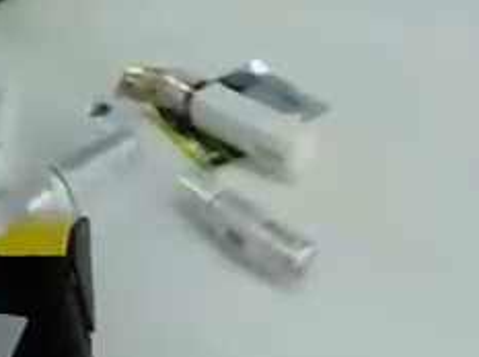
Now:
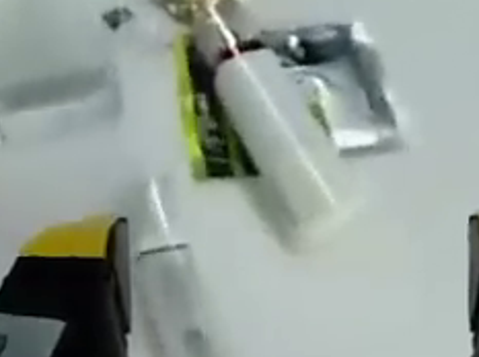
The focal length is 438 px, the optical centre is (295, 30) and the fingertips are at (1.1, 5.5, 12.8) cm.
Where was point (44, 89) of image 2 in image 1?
[83, 154]
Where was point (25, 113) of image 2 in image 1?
[82, 169]
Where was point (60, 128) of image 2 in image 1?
[107, 174]
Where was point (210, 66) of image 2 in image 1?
[182, 111]
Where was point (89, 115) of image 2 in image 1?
[123, 159]
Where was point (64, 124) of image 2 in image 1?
[113, 166]
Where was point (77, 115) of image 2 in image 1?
[119, 158]
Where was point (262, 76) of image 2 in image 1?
[218, 99]
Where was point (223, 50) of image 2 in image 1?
[185, 95]
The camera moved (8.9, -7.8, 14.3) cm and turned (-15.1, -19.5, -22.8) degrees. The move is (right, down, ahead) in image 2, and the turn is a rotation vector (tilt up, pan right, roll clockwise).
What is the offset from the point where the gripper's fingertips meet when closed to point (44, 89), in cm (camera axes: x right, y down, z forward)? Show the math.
In image 1: (83, 154)
Lens distortion: significant, but it mostly cancels in the depth
Without the rotation = (83, 154) rotated by (15.1, 19.5, 22.8) degrees = (240, -22)
Shift in x = 240 - 44 = 196 px
Pixels from centre = 240 - 295 = -55 px
Depth = (focal length · move right - pixels from centre · move ahead) / shift = (438 · 8.9 - (-55) · 14.3) / 196 = (3898.2 - (-786.5)) / 196 = 4684.7 / 196 = 23.9 cm
Right of the camera ≈ -15.7 cm
Down from the camera ≈ 3.7 cm
From the fingertips = (right, down, depth) - fingertips = (-15.7, 3.7, 23.9) - (1.1, 5.5, 12.8) = (-16.8, -1.8, 11.1) cm
Between the fingers? no
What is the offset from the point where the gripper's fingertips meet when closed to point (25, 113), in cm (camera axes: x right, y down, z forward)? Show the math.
In image 1: (82, 169)
Lens distortion: significant, but it mostly cancels in the depth
Without the rotation = (82, 169) rotated by (15.1, 19.5, 22.8) degrees = (236, -10)
Shift in x = 236 - 25 = 211 px
Pixels from centre = 236 - 295 = -59 px
Depth = (focal length · move right - pixels from centre · move ahead) / shift = (438 · 8.9 - (-59) · 14.3) / 211 = (3898.2 - (-843.7)) / 211 = 4741.9 / 211 = 22.5 cm
Right of the camera ≈ -16.3 cm
Down from the camera ≈ 5.1 cm
From the fingertips = (right, down, depth) - fingertips = (-16.3, 5.1, 22.5) - (1.1, 5.5, 12.8) = (-17.4, -0.4, 9.7) cm
Between the fingers? no
